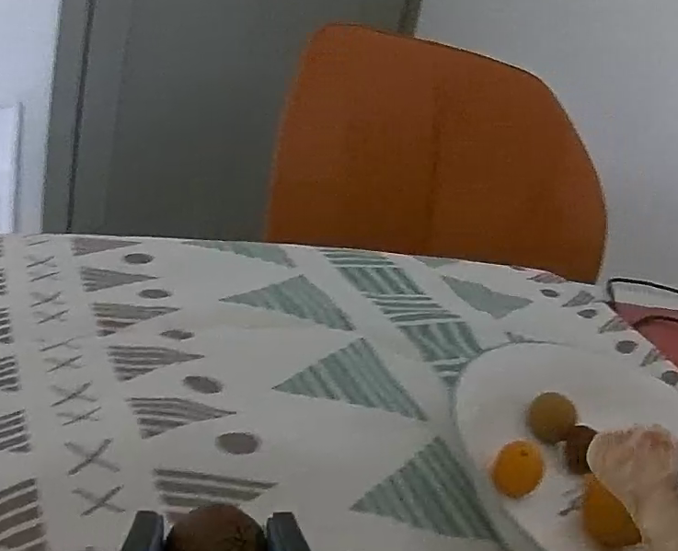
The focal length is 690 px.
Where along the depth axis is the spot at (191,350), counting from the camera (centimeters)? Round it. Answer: 35 cm
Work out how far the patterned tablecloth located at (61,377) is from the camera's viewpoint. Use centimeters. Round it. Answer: 30 cm
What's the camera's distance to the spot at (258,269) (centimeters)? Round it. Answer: 46 cm
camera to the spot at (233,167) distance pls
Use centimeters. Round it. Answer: 174 cm
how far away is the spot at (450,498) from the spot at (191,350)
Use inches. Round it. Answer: 6 in
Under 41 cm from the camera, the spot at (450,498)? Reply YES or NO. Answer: YES
